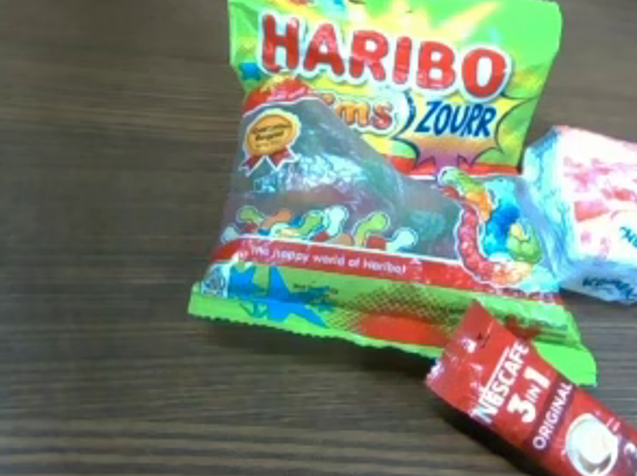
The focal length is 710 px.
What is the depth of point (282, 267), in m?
0.23
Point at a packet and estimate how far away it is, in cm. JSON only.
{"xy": [425, 59], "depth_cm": 29.1}
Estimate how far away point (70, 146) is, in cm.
28.2
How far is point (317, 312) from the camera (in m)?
0.23
